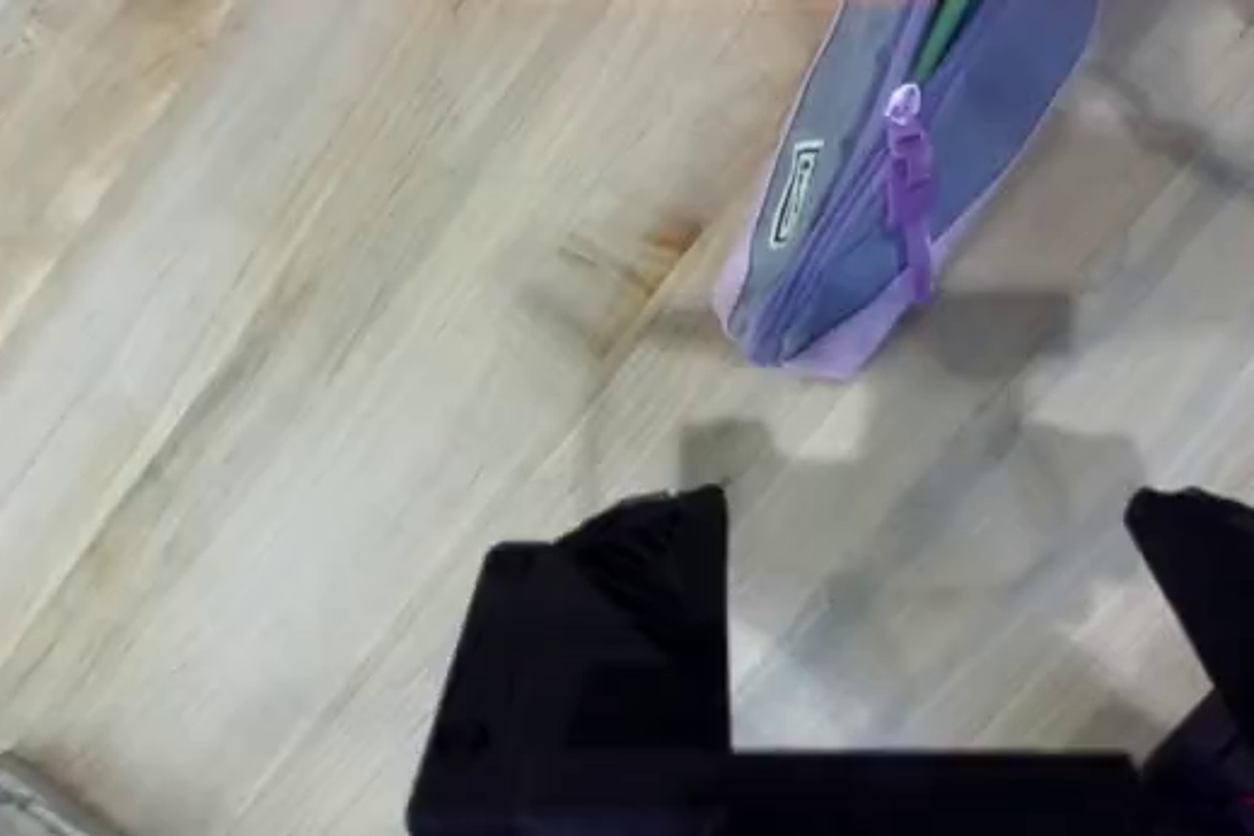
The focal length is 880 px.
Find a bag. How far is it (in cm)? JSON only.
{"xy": [900, 146], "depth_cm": 27.3}
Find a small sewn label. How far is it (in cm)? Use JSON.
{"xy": [803, 155], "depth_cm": 30.9}
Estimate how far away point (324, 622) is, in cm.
41.0
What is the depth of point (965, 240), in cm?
36.6
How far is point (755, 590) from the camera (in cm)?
38.7
